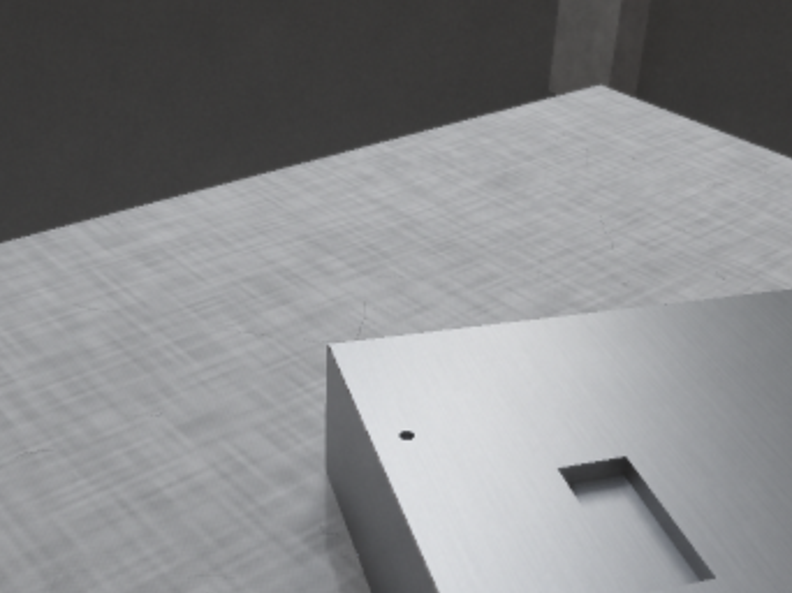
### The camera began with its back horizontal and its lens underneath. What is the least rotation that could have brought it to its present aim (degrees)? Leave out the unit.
60

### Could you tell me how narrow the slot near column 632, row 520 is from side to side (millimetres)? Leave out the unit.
19

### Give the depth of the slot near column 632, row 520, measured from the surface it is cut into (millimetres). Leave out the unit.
6

